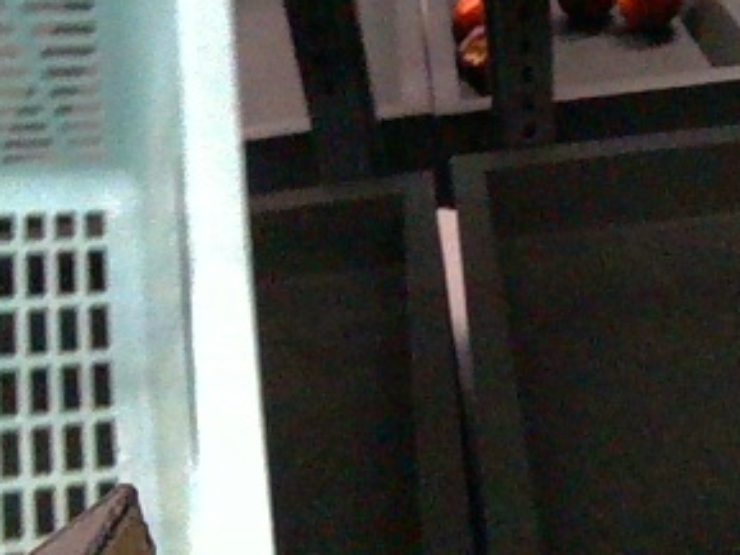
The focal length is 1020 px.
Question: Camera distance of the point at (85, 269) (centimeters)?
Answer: 48.5 cm

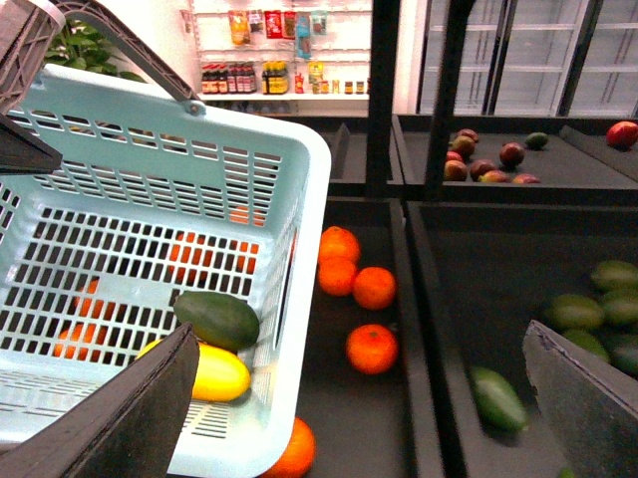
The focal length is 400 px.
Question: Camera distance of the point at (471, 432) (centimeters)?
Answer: 48.1 cm

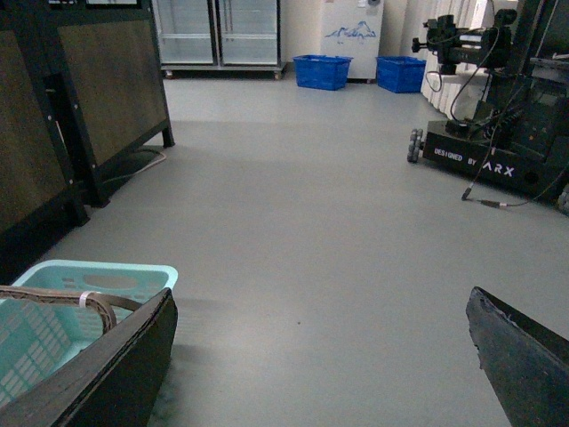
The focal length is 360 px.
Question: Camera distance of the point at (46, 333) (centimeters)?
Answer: 64.0 cm

